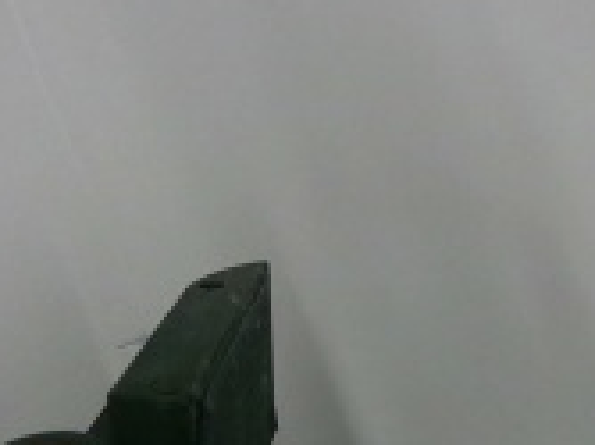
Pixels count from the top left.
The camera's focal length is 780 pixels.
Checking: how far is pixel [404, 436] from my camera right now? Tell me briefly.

Maybe 149 mm.

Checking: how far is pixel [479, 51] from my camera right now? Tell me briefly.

Maybe 173 mm.

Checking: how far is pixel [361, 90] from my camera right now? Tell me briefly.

Maybe 165 mm.

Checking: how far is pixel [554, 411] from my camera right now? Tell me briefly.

Maybe 156 mm.

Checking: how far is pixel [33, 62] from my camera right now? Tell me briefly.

Maybe 154 mm.

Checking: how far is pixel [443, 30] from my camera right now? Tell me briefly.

Maybe 173 mm.

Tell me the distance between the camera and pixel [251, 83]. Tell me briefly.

Roughly 161 mm.

